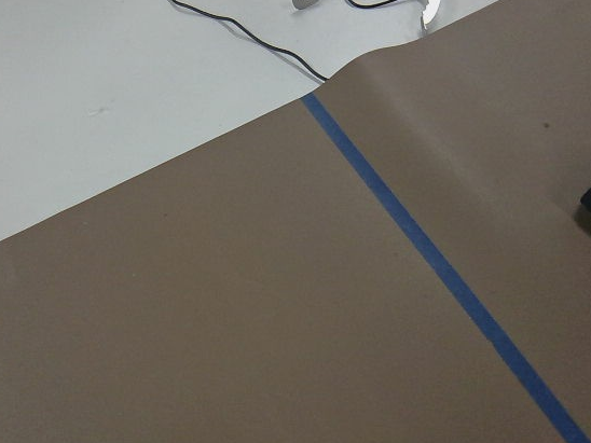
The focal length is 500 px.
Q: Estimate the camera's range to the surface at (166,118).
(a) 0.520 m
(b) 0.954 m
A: a
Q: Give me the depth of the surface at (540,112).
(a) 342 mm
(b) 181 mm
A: a
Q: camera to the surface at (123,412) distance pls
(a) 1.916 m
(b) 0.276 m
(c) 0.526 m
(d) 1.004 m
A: b
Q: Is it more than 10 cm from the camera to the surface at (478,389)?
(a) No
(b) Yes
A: b
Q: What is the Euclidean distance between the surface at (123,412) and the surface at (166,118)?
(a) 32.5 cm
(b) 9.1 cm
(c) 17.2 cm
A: a
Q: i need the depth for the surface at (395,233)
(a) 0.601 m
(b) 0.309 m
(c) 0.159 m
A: b
